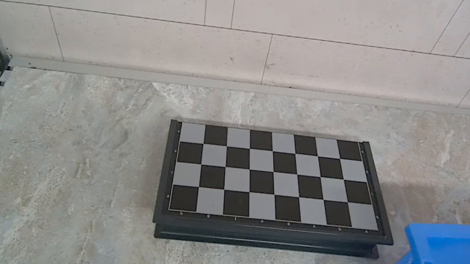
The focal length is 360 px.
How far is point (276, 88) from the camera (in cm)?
53.7
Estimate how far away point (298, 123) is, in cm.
50.0
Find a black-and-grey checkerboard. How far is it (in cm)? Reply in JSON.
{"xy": [264, 175], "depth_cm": 39.6}
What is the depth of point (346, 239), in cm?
36.3
